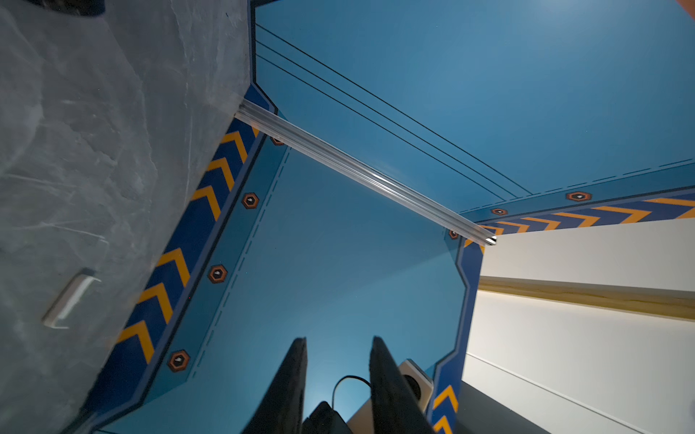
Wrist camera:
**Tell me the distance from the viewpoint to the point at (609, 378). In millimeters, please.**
It's about 1076 mm away.

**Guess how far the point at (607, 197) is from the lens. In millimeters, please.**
The camera is 535 mm from the point at (607, 197).

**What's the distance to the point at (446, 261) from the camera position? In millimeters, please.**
Roughly 857 mm.

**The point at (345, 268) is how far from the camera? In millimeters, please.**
732 mm.

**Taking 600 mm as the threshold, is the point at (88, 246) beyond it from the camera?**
nope

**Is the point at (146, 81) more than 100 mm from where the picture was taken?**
yep

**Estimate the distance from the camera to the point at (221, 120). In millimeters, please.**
About 525 mm from the camera.

